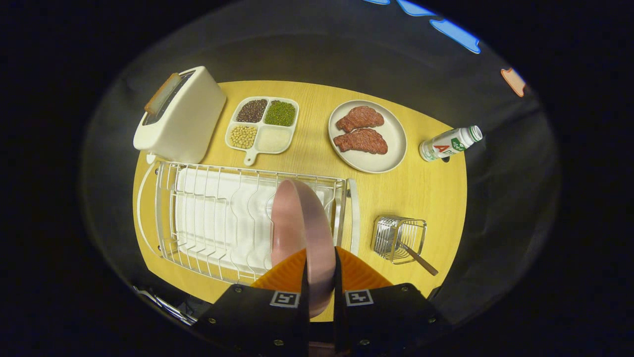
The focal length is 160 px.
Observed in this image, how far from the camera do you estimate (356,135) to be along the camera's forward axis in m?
0.350

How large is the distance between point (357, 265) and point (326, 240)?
0.031m

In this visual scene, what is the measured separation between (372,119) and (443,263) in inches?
22.07

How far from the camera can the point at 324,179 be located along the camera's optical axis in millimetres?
332

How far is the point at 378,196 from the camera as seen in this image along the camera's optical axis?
0.363 metres

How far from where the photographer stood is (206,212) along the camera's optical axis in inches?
11.15

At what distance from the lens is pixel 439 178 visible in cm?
40.5

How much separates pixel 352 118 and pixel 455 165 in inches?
16.63

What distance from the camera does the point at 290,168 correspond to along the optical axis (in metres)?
0.335

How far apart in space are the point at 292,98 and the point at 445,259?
2.382ft

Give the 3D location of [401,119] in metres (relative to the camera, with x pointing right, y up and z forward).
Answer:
(0.240, 0.226, 0.411)

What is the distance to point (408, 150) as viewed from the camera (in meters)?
0.399

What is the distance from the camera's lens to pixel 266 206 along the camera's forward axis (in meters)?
0.305

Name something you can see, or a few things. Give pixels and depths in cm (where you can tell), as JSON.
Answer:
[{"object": "small bottle", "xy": [449, 143], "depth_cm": 28.3}, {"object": "spoon", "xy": [418, 257], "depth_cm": 24.1}, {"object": "round wooden table", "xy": [425, 194], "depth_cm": 38.8}, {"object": "white toaster", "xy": [180, 117]}, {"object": "pink plate", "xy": [301, 227]}, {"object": "small wire basket", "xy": [399, 238]}]

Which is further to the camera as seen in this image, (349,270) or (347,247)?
(347,247)

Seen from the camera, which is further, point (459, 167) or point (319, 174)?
point (459, 167)

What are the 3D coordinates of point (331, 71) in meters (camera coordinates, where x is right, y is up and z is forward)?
(0.025, 0.351, 0.333)

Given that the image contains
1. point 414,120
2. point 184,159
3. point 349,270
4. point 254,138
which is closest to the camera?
point 349,270
